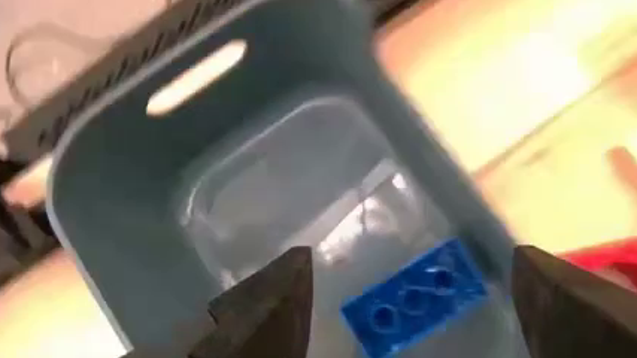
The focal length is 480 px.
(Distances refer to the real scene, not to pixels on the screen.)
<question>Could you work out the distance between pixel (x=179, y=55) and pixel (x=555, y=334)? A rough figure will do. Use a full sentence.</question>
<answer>The Euclidean distance from pixel (x=179, y=55) to pixel (x=555, y=334) measures 17 cm.</answer>
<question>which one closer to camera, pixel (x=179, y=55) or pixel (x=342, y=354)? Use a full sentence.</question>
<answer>Looking at pixel (x=179, y=55) and pixel (x=342, y=354), the camera sits closer to pixel (x=179, y=55).</answer>
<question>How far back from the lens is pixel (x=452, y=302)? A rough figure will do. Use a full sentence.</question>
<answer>Pixel (x=452, y=302) appears at a camera distance of 22 cm.</answer>
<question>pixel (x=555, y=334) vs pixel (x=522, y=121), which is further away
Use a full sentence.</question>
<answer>Out of pixel (x=555, y=334) and pixel (x=522, y=121), the one further from the camera is pixel (x=522, y=121).</answer>
